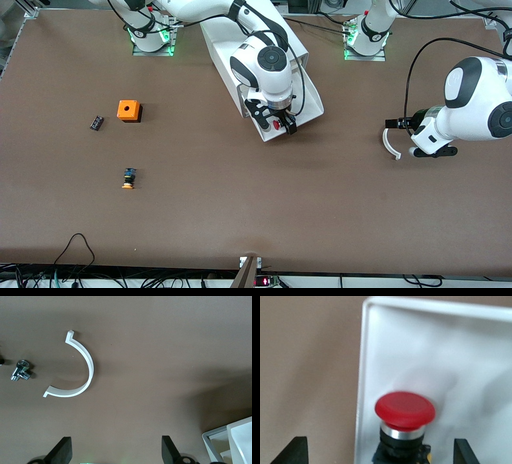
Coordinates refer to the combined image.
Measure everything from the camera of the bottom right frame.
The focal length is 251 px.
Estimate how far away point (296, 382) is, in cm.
34.5
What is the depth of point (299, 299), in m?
0.319
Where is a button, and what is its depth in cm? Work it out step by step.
Pixel: (404, 410)
Edge pixels: (375, 404), (433, 418)
Size in pixels = sqrt((433 - 375)^2 + (418 - 404)^2) = 60 px
Real size ≈ 3.9 cm
Depth = focal length * real size / size in pixels = 251 * 3.9 / 60 = 16.3 cm
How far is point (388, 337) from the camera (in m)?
0.167
